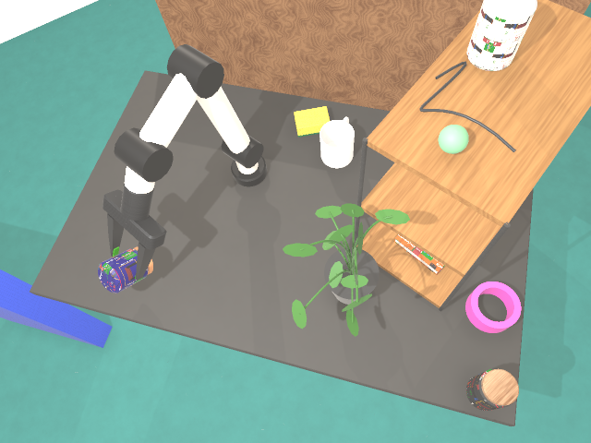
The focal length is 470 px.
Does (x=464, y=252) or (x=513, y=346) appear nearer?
(x=464, y=252)

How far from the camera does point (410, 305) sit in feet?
3.510

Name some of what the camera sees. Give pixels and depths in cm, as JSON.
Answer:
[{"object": "mug", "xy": [336, 138], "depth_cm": 126.3}, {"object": "ball", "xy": [453, 138], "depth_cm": 66.6}, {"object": "jar", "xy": [121, 270], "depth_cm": 99.7}]

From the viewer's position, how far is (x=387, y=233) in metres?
1.135

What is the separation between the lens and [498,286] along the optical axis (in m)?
1.024

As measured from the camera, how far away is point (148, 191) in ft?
2.905

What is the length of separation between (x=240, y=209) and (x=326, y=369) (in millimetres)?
456

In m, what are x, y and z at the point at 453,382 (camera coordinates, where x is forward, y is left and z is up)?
(0.992, -0.337, -0.343)

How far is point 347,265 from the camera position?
98.6 centimetres

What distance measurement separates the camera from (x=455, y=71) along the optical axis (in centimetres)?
76.7

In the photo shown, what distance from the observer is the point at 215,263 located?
1.152m

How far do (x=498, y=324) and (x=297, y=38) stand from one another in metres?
0.987

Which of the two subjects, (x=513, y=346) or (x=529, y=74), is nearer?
(x=529, y=74)

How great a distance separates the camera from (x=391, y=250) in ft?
3.662

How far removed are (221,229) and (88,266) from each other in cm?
34.7

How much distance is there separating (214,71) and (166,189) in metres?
0.492

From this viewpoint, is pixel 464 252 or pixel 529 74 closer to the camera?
pixel 529 74

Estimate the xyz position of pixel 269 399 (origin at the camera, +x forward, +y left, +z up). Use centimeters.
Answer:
(171.4, 9.7, -65.4)
